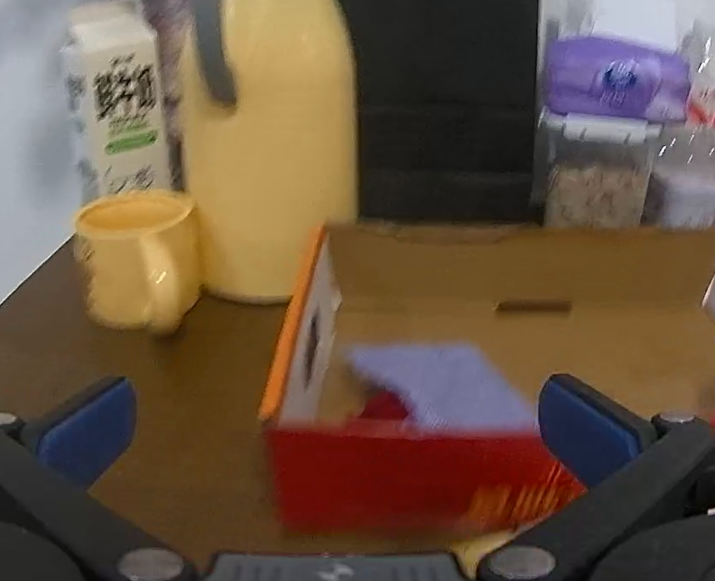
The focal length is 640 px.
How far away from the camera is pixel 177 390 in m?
0.392

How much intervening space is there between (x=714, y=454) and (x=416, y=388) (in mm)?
279

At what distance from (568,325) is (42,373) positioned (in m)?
0.382

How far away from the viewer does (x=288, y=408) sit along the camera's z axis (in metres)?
0.287

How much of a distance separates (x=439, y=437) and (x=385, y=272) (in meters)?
0.232

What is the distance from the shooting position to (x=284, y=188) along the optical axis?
0.461 m

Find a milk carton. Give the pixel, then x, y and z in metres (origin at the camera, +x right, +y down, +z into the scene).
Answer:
[119,106], at (-0.211, -0.159, 0.516)

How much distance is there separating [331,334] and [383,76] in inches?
10.27

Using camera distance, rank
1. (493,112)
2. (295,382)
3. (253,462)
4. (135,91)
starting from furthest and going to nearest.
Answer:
(493,112), (135,91), (253,462), (295,382)

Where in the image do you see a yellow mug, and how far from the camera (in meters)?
(136, 259), 0.426 meters

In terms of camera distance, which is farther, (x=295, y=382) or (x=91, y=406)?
(x=295, y=382)

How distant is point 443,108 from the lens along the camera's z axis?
22.42 inches

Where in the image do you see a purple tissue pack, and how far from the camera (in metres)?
(616,76), 0.516 metres

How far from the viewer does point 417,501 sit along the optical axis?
0.884 feet

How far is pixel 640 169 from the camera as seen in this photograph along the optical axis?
558 millimetres

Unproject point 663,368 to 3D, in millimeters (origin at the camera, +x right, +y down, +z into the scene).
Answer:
(213, 58, 405)

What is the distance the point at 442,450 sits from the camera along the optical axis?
0.253m

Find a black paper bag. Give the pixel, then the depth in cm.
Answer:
(446, 55), 54.9 cm

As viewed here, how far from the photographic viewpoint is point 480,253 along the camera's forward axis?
1.506ft

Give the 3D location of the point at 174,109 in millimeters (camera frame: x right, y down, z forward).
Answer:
(-171, -167, 557)

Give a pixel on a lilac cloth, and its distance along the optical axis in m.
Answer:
[437,379], 0.377 m

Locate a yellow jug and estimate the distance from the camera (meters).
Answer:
(267, 132), 0.439 meters

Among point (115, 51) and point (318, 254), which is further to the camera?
point (115, 51)
